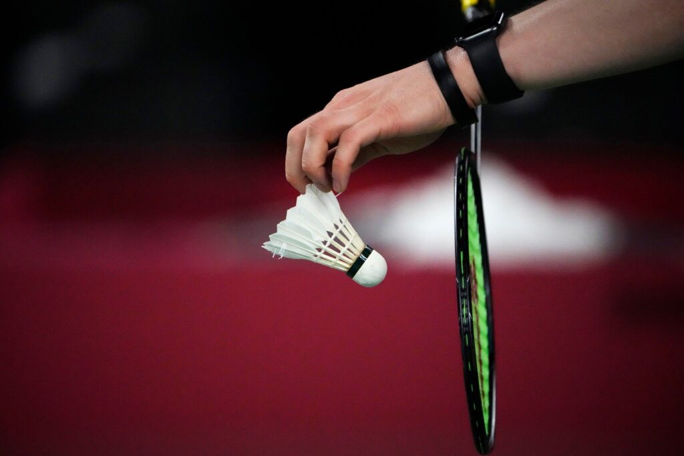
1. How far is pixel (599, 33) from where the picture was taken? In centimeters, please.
62.6 centimetres
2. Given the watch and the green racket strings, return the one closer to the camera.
the watch
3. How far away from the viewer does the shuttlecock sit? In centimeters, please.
72.8 centimetres
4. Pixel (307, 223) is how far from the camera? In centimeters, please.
72.3 centimetres
